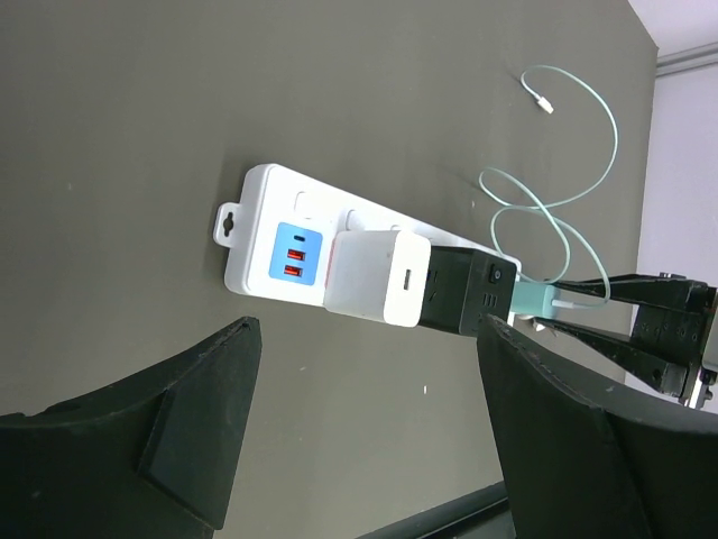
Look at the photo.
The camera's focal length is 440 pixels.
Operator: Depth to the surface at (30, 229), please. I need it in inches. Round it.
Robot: ~8 inches
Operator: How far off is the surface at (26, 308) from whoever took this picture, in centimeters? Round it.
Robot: ~21 centimeters
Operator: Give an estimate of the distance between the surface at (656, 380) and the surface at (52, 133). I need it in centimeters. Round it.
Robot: ~38 centimeters
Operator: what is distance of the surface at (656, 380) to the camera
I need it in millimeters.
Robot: ~292 millimeters
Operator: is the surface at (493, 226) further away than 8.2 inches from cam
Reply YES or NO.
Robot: YES
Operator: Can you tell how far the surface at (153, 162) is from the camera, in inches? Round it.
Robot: ~9 inches
